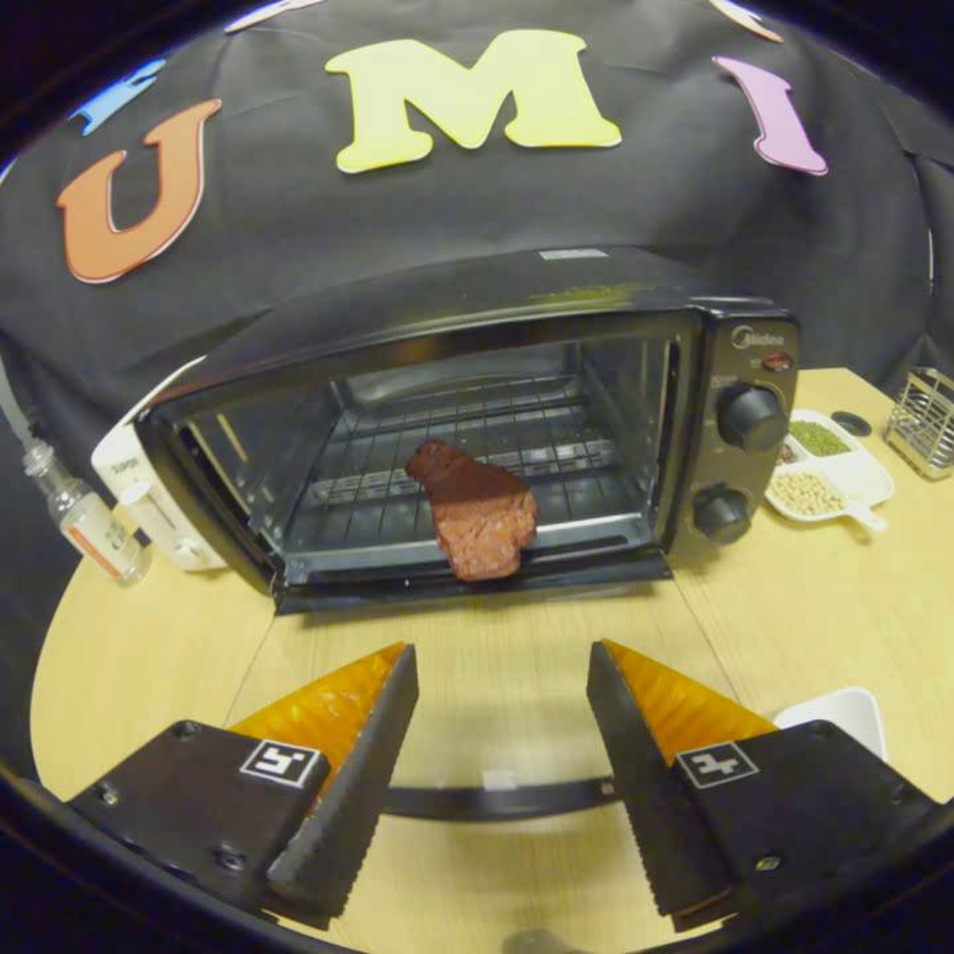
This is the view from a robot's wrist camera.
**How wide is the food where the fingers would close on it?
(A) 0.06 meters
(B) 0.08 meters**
A

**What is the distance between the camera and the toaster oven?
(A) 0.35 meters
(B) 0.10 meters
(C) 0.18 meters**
A

